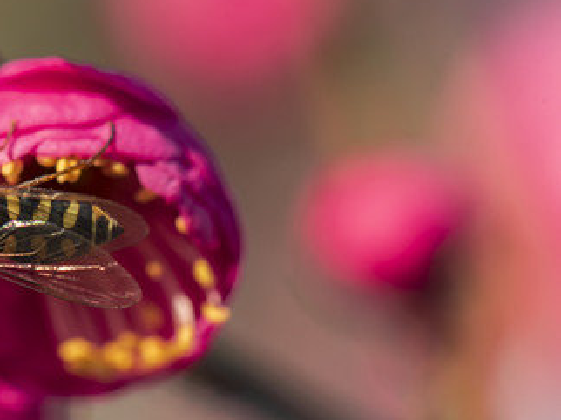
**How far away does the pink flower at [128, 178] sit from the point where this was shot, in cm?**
7.3 centimetres

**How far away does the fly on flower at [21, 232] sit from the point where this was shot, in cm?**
6.9 centimetres

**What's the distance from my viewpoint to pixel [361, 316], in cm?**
10.5 centimetres

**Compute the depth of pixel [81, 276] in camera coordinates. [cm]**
6.9 centimetres

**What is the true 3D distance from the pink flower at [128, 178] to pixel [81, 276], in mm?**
6 millimetres

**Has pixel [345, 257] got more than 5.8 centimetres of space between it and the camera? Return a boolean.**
True

